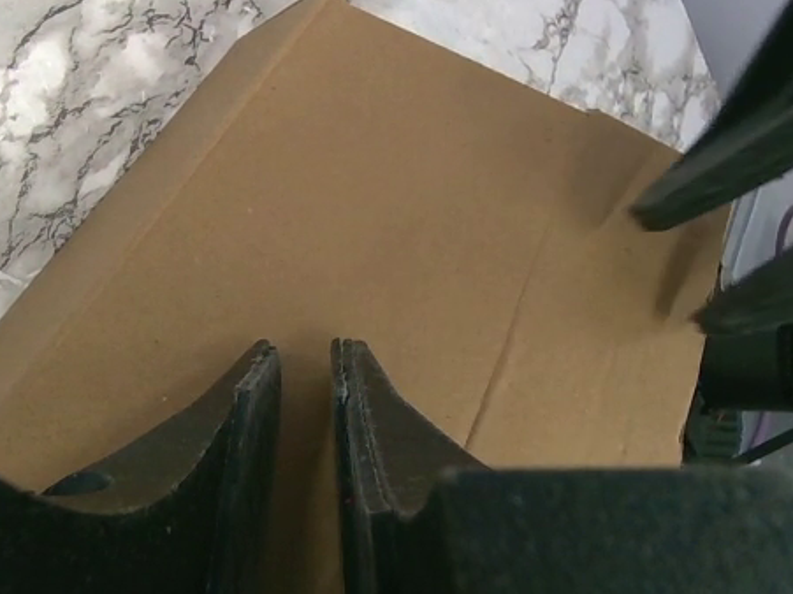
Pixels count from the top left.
To center on the cardboard near 354,181, the arm must translate right.
The approach-axis offset between the TCP and the cardboard near 354,181 is 5.1 cm.
